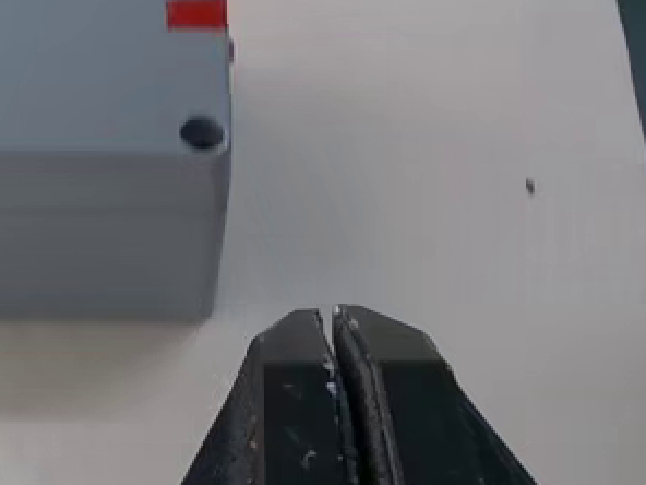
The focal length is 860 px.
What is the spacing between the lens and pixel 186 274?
0.543ft

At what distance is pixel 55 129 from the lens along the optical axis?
13.6cm

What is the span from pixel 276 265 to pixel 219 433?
0.120m

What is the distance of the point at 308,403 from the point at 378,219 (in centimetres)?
13.4

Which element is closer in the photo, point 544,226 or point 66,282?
point 66,282

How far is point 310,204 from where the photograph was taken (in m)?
0.203

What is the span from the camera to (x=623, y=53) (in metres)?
0.250

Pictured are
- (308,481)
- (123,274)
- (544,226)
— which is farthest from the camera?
(544,226)

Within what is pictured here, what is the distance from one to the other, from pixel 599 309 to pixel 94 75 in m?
0.126

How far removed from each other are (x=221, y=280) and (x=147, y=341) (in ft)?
0.071

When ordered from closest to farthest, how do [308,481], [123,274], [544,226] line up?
1. [308,481]
2. [123,274]
3. [544,226]

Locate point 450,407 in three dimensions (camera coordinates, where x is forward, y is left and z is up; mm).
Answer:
(73, -11, -14)

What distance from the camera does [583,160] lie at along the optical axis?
0.742 feet

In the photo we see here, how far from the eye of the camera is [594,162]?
227 millimetres

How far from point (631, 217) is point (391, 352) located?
0.518 ft

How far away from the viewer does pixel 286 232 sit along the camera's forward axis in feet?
0.649

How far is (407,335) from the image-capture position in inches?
3.25

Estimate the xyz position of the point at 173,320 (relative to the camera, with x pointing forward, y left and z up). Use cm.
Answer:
(18.0, 3.1, -1.6)

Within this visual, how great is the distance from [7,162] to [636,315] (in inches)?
5.65

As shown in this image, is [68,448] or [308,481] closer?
[308,481]

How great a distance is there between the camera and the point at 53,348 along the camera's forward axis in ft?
0.572

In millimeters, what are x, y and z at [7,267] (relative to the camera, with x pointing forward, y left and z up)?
(159, 60, -5)
